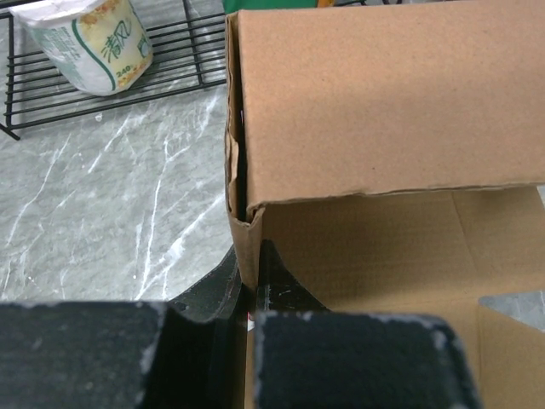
> Which one is closer to the lens, the point at x=116, y=240 or the point at x=274, y=28, in this image?
[a] the point at x=274, y=28
[b] the point at x=116, y=240
[a]
> What is the distance between the camera and the point at x=422, y=256?
[a] 100.2 centimetres
[b] 29.9 centimetres
[c] 16.3 centimetres
[d] 54.7 centimetres
[c]
> whether the point at x=379, y=83 is farther from the viewer than the point at x=387, y=261
[a] No
[b] Yes
[a]
> Let me know the depth of the point at x=489, y=132.
[a] 6.6 centimetres
[b] 2.5 centimetres
[c] 4.1 centimetres
[d] 10.9 centimetres
[a]
> From where this photo was taken, how far away is the point at x=87, y=120?
[a] 10.5 centimetres
[b] 37.1 centimetres
[c] 19.8 centimetres
[d] 5.6 centimetres
[b]
> The point at x=116, y=240 and the point at x=489, y=132: distance?
[a] 50.2 centimetres
[b] 21.0 centimetres
[c] 77.8 centimetres
[d] 32.4 centimetres
[d]
